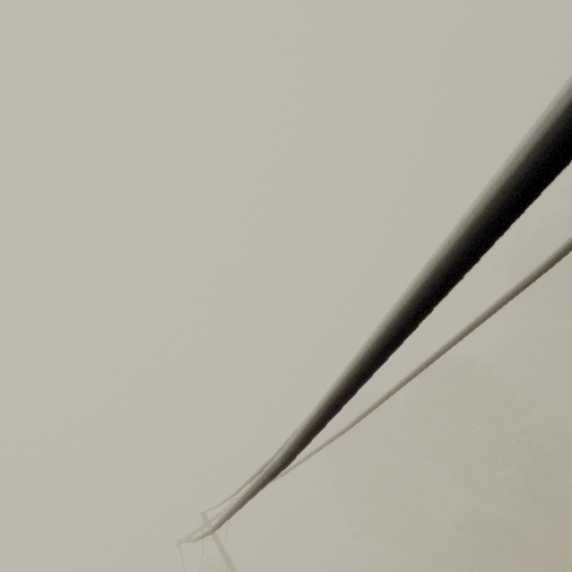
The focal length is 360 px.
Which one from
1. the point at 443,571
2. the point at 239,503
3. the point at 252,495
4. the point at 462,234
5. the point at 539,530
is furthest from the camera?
the point at 443,571

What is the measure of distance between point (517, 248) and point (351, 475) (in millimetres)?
28642

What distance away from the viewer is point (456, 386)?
108 ft

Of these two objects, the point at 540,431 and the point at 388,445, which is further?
the point at 388,445

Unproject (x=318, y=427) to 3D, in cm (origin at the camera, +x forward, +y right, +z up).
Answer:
(136, 12, -55)

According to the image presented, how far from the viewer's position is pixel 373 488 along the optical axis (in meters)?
34.8

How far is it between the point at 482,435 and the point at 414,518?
375 inches

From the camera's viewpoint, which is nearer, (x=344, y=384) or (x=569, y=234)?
(x=344, y=384)

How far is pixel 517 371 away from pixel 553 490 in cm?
1963

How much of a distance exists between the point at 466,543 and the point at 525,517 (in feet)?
19.7

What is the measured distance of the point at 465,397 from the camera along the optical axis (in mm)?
31347

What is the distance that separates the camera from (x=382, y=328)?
0.92 metres

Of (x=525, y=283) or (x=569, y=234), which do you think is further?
(x=569, y=234)

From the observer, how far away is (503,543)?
26308mm

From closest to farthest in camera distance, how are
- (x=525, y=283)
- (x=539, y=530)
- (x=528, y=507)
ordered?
(x=525, y=283) → (x=539, y=530) → (x=528, y=507)
